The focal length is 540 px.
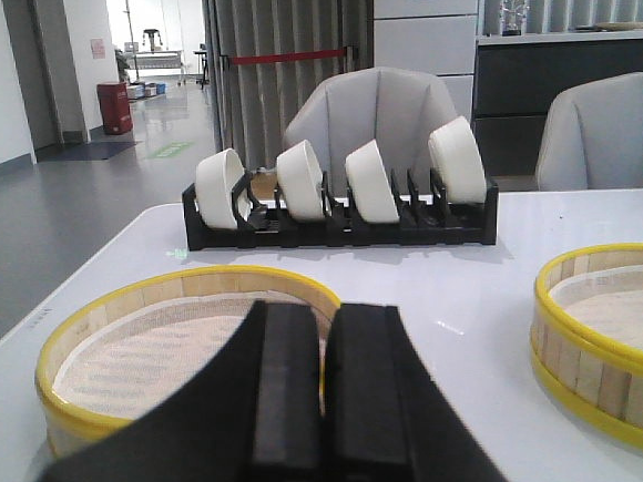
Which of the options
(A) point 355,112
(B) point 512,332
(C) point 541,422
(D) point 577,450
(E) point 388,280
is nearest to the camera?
(D) point 577,450

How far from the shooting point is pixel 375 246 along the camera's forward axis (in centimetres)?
71.3

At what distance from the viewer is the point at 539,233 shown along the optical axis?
28.70 inches

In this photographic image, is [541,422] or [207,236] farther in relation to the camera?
[207,236]

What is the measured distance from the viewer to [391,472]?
72 millimetres

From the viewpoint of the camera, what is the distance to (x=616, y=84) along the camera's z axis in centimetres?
104.4

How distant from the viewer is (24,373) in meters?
0.48

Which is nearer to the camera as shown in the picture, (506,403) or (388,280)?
(506,403)

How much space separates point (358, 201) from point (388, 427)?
24.59 inches

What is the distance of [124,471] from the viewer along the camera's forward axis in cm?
6.5

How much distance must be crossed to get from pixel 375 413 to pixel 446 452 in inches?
0.45

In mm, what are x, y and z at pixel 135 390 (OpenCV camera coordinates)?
(-138, 111, 413)

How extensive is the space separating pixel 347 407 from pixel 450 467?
0.056 ft

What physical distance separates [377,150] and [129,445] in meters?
0.66

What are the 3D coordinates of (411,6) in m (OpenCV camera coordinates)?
(0.495, -1.287, 2.943)

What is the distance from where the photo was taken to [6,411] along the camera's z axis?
1.412ft

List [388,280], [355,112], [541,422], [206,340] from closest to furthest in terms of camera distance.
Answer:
[541,422]
[206,340]
[388,280]
[355,112]

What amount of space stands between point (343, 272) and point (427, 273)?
0.10 meters

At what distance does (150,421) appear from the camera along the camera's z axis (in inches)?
2.92

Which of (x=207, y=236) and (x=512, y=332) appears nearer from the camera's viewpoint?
(x=512, y=332)

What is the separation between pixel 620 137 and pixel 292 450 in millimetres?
1138

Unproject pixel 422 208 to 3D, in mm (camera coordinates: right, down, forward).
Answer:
(146, -46, 780)

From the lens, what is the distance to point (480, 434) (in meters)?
0.38
